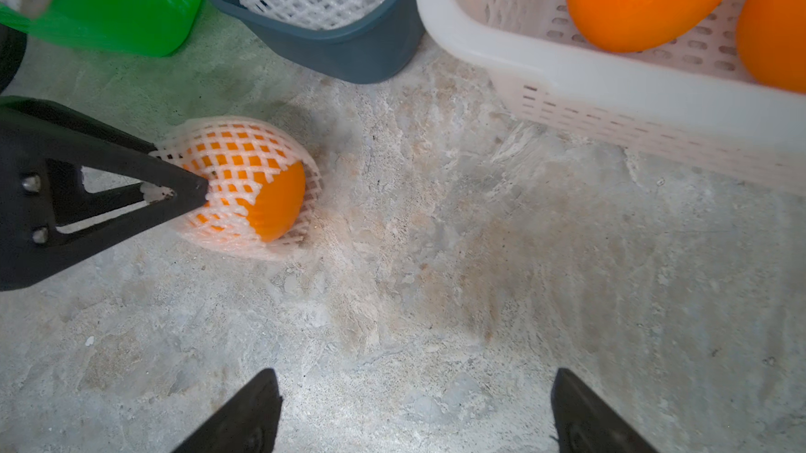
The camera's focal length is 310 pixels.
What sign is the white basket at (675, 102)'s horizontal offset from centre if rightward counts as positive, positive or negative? positive
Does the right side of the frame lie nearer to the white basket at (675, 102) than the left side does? yes
